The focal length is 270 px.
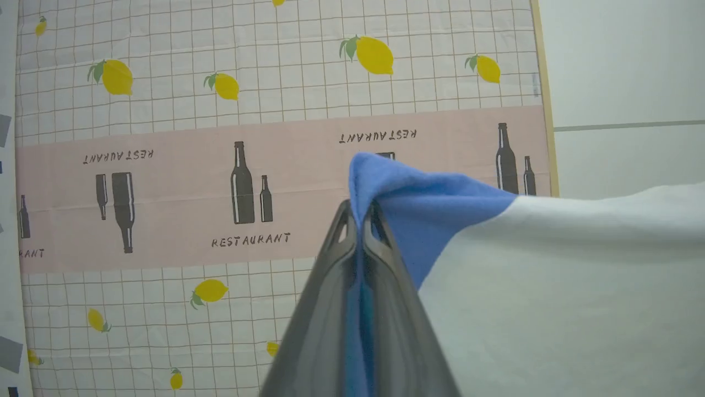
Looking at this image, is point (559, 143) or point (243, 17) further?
point (559, 143)

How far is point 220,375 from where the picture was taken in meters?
0.563

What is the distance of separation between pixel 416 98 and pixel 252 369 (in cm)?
68.2

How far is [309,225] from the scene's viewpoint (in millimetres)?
576

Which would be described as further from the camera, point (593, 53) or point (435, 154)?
point (593, 53)

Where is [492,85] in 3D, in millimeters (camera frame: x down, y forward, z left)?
(-229, 593, -307)

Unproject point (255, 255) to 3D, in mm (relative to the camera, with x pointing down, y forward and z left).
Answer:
(141, 571, 208)

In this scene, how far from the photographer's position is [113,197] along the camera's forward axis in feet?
1.854

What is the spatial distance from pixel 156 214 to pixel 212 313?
0.244m

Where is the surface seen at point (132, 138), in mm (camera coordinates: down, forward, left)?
(-108, 568, 479)

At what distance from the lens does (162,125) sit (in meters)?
0.571

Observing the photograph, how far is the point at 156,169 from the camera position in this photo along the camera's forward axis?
22.40 inches

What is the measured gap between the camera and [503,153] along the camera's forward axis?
0.590 m

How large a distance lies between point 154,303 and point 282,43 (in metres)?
0.627

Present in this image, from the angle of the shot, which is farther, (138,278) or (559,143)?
(559,143)

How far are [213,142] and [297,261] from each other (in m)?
0.312

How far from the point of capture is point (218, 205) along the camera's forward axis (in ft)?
1.875

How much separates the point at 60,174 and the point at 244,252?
450 mm

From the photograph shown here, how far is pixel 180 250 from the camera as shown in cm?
56.8

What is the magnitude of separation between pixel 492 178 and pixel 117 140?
0.820 metres

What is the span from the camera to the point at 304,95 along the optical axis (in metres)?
0.581
